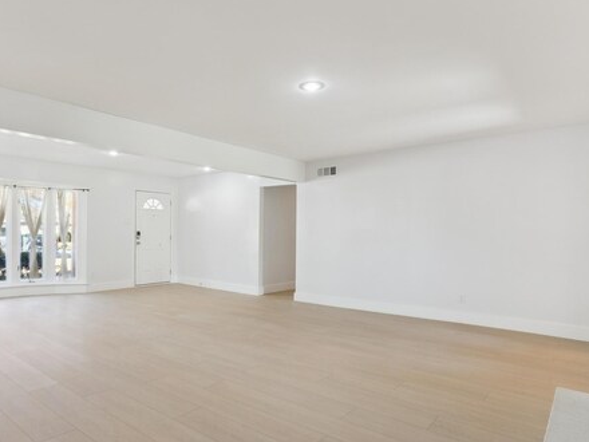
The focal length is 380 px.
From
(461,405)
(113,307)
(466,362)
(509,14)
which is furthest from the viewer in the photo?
(113,307)

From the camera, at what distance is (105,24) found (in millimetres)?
2331

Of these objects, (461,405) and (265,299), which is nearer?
(461,405)

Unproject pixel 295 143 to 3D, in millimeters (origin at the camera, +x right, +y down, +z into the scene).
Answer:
(-19, -1135, 5694)

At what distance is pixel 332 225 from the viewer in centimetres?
685

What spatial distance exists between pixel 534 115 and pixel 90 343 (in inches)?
222

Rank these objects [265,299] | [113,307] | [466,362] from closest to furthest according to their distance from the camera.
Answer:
[466,362], [113,307], [265,299]

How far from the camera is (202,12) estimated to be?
2.26 metres

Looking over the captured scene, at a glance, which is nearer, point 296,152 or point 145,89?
point 145,89

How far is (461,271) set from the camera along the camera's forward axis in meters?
5.60

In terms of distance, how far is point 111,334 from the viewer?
177 inches

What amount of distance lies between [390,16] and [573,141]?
12.4 ft

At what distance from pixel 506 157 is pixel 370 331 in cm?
293

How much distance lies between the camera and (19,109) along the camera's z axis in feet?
10.9

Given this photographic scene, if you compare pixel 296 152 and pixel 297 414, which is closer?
pixel 297 414

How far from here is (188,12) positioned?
88.7 inches

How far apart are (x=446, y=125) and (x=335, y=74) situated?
2209 mm

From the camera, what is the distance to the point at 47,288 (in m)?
7.11

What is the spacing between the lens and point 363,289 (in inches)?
254

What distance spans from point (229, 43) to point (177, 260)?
7.48 m

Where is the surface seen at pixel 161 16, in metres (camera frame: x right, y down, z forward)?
(-0.82, -1.24, 2.28)

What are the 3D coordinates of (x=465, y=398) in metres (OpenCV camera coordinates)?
(1.32, 1.39, 3.06)

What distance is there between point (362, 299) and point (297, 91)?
398 cm
